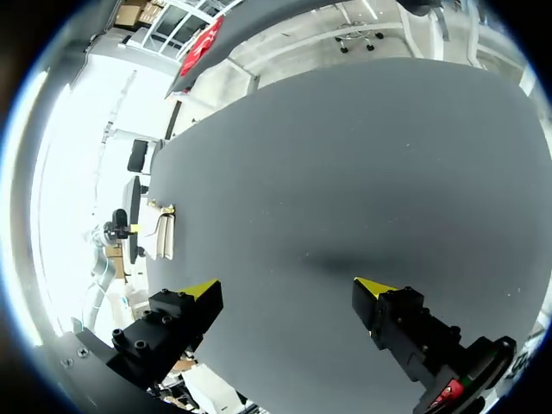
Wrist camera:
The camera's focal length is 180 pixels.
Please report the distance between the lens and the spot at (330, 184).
20 cm.

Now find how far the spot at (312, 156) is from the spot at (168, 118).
356 cm.

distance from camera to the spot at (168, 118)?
248 cm.

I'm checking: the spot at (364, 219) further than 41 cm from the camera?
No.

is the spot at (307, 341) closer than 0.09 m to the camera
No.

